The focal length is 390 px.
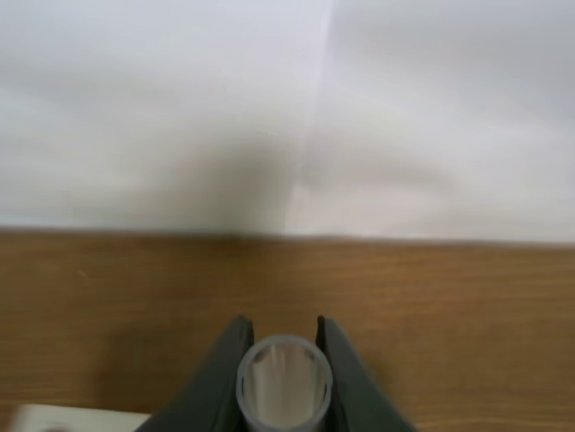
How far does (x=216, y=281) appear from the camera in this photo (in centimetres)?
29.3

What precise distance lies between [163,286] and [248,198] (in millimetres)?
90

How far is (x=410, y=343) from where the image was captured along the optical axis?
27.8cm

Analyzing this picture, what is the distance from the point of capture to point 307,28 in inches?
7.42

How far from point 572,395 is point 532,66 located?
0.724 ft

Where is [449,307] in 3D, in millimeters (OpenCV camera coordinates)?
(124, 70, 299)

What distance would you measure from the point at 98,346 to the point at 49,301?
52 mm

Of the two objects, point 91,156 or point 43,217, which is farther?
point 43,217

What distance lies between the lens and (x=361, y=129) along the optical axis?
9.33 inches

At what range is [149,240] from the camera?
31.0 centimetres

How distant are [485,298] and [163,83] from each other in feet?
0.914

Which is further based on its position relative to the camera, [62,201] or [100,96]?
[62,201]

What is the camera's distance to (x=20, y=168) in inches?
10.11

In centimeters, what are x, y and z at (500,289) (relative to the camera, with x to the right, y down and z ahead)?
(17.1, 5.9, 31.3)

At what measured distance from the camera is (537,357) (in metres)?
0.281

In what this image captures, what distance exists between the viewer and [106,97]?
0.215 m

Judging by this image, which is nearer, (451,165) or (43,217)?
(451,165)
